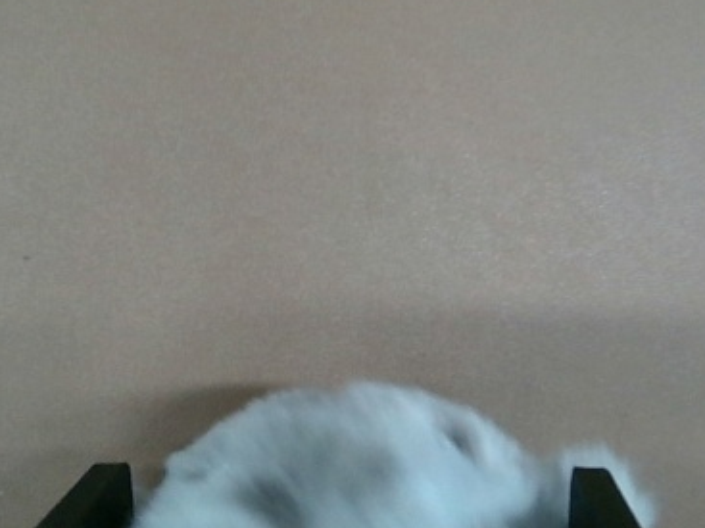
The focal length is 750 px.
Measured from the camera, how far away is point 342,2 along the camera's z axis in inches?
7.61

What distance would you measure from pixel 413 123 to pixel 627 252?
0.072 m

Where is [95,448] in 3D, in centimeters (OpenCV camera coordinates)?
(-5.9, 4.2, 17.7)

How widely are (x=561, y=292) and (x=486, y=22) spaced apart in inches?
3.06

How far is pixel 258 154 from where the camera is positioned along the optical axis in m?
0.187

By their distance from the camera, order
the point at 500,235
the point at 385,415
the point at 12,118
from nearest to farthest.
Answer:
1. the point at 385,415
2. the point at 12,118
3. the point at 500,235

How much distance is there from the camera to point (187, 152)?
7.22 inches

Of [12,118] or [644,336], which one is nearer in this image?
[12,118]

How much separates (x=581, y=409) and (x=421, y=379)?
0.047m

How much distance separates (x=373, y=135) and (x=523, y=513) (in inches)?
3.93

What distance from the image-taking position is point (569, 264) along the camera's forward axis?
204 mm

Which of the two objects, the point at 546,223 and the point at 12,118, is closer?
the point at 12,118

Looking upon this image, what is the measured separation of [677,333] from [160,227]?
146 millimetres

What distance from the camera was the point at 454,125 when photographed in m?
0.198

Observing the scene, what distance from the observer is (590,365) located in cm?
20.4

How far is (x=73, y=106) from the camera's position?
0.178 metres

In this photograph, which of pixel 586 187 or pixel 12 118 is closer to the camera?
pixel 12 118

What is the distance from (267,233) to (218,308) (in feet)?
0.072

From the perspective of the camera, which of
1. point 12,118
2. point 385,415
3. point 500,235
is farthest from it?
point 500,235

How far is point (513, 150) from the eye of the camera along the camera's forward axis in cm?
20.2

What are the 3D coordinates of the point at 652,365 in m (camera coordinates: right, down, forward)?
(0.085, 0.029, 0.208)

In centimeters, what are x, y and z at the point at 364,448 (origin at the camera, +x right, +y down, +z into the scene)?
(0.2, 3.4, 14.0)

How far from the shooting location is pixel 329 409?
148 millimetres
